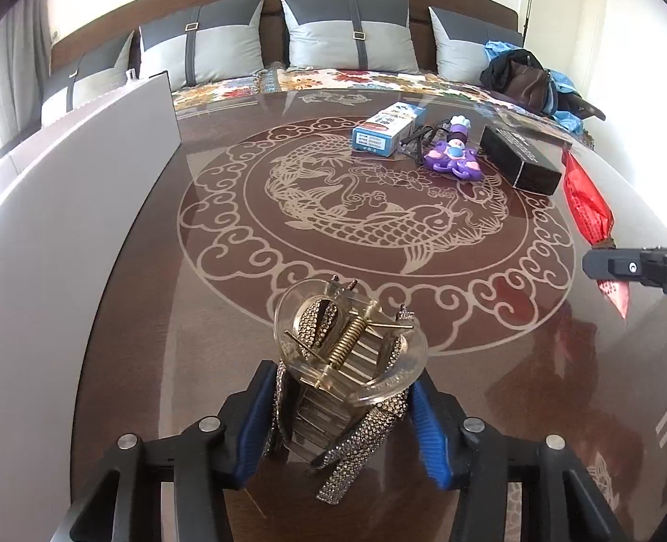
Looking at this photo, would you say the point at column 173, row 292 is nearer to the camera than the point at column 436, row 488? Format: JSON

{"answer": false}

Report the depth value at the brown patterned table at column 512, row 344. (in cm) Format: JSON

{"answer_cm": 13.6}

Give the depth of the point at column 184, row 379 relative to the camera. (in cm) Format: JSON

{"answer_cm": 12.0}

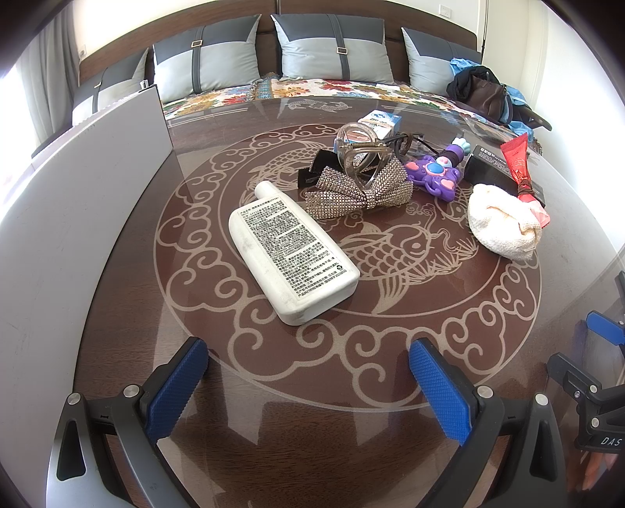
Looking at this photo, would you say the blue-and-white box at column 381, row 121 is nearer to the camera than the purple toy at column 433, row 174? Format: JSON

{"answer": false}

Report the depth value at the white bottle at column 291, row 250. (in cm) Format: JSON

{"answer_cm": 13.1}

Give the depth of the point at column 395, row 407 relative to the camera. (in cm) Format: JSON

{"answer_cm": 9.6}

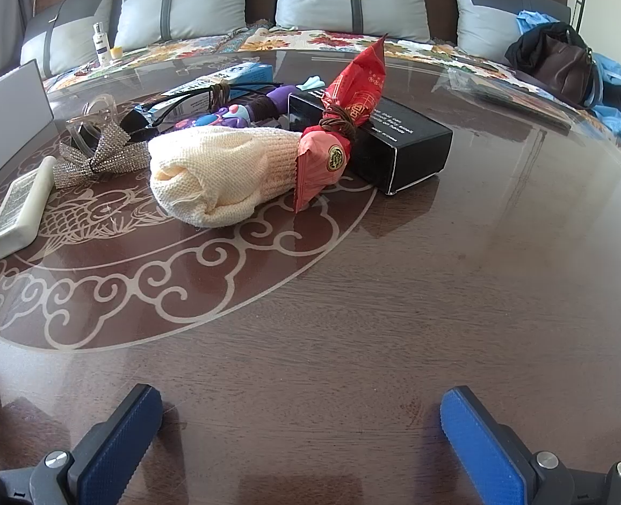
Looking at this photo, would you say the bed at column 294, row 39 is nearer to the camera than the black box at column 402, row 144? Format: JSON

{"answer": false}

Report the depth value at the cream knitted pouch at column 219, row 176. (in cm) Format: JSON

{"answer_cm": 13.6}

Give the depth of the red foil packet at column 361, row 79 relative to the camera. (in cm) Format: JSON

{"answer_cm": 17.4}

